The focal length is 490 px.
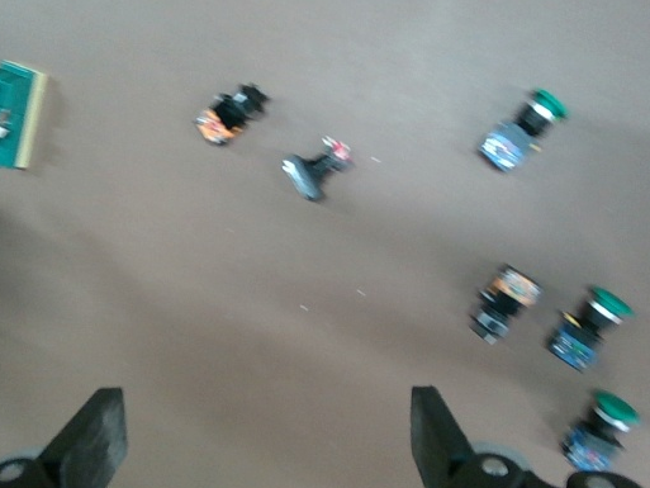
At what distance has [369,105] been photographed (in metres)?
0.507

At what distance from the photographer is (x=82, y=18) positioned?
0.540 meters

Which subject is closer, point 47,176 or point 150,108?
point 150,108

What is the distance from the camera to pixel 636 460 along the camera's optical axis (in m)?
0.532

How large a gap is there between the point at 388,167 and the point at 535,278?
18.7 centimetres

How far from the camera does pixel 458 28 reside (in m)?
0.479

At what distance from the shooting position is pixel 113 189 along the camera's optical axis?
1.886 ft

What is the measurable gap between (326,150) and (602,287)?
0.310 metres

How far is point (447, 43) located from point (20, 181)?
533mm

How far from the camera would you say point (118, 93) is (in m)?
0.550

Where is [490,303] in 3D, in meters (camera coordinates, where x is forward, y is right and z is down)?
(0.505, 0.167, 0.060)

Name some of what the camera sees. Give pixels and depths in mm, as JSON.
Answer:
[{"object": "switch", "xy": [10, 115], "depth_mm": 544}]

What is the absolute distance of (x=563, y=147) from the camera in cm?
48.4

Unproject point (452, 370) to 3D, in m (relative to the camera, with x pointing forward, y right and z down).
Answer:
(0.546, 0.139, 0.137)

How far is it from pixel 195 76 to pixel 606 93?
41.7 centimetres

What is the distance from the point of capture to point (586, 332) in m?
0.491

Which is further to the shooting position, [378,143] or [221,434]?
[221,434]

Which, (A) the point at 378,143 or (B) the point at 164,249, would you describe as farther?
(B) the point at 164,249
